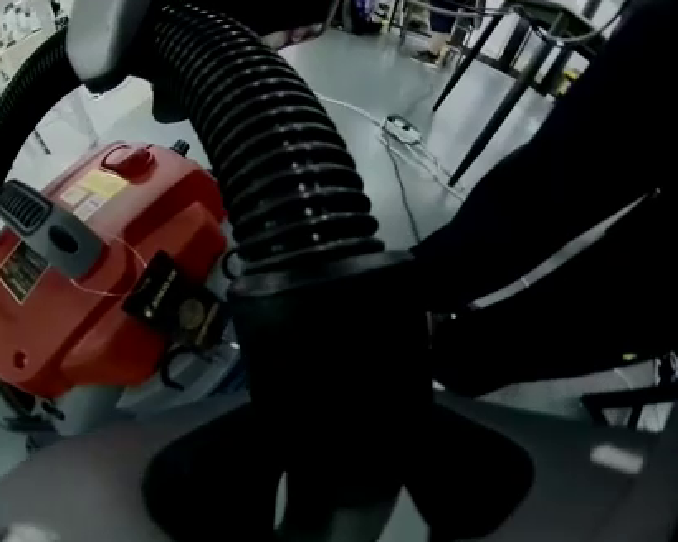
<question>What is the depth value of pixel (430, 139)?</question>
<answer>42.1 in</answer>
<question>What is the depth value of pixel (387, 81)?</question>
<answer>54.9 in</answer>
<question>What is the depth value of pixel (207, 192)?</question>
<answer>8.5 in</answer>
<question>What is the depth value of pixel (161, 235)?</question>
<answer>6.6 in</answer>
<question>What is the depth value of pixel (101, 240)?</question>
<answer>4.9 in</answer>
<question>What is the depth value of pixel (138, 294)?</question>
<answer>5.4 in</answer>
